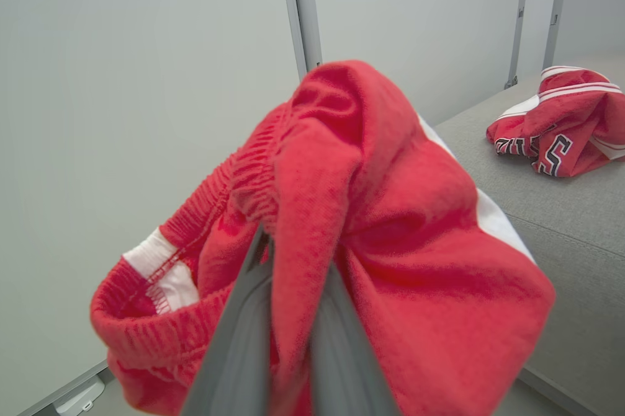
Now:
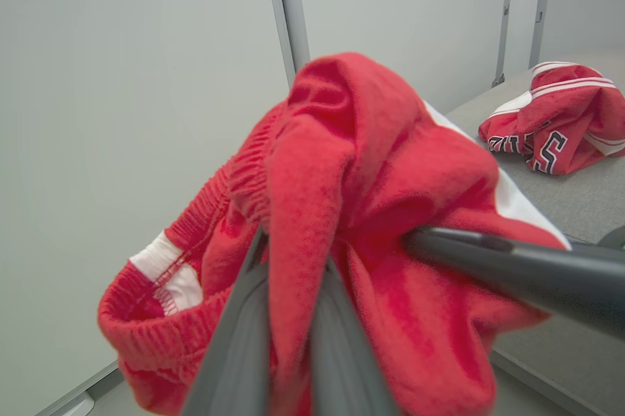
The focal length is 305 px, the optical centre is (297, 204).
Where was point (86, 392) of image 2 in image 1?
[97, 376]
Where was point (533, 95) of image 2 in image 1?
[540, 98]
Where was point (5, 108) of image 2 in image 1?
[31, 102]
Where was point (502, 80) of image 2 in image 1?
[515, 82]
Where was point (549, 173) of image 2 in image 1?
[554, 175]
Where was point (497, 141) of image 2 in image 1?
[503, 143]
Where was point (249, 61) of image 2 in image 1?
[263, 60]
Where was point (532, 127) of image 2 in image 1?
[538, 130]
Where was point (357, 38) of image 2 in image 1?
[369, 39]
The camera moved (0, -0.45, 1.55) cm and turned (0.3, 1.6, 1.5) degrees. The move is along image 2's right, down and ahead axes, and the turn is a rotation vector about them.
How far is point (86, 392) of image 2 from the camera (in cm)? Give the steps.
In image 1: (97, 376)
Lens distortion: too large to triangulate
Depth by eye ≈ 63.9 cm
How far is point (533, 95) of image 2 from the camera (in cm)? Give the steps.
In image 1: (540, 98)
Lens distortion: too large to triangulate
Depth by eye ≈ 40.4 cm
